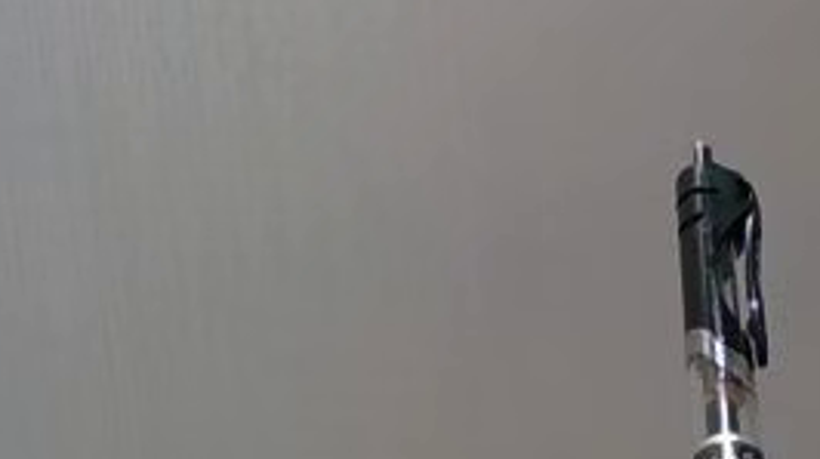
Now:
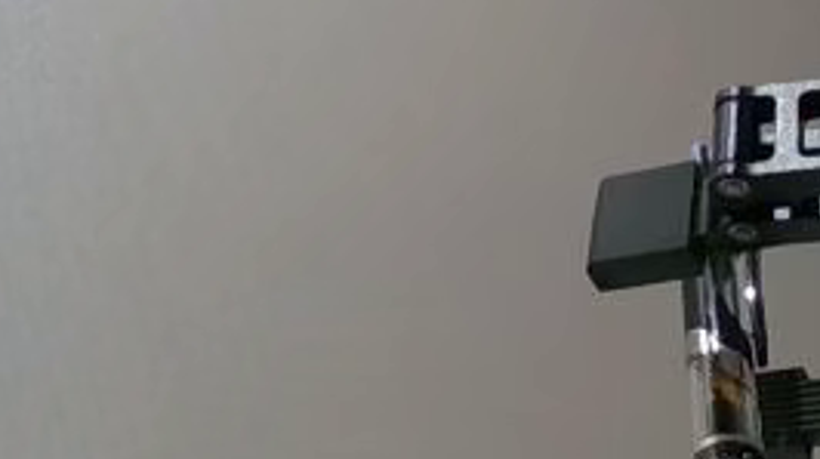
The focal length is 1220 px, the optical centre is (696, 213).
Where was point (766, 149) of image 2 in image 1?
moved
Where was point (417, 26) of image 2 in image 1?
out of view
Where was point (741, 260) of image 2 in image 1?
moved
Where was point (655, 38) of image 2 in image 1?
out of view
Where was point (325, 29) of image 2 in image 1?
out of view
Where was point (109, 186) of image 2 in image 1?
out of view
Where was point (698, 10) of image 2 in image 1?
out of view
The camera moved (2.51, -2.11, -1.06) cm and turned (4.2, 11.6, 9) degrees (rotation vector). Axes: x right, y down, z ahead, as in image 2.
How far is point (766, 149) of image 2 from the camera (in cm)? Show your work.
In image 1: it moved, so can't triangulate
Estimated depth ~ 18.6 cm
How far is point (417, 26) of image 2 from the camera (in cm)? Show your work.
In image 1: out of view, so can't triangulate
Estimated depth ~ 41.8 cm
